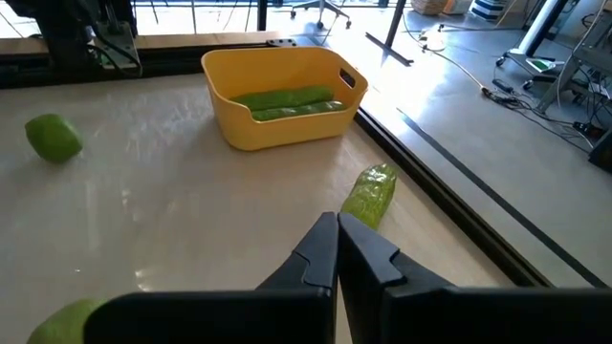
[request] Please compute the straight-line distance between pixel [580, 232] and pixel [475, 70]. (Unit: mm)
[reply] 2101 millimetres
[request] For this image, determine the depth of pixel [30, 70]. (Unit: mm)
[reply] 448 millimetres
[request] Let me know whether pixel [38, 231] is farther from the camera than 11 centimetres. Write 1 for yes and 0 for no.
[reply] 1
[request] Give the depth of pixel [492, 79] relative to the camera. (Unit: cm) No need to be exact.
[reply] 310 centimetres
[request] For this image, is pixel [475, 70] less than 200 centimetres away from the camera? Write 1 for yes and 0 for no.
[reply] 0
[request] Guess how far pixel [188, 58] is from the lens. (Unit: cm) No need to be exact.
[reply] 56 centimetres
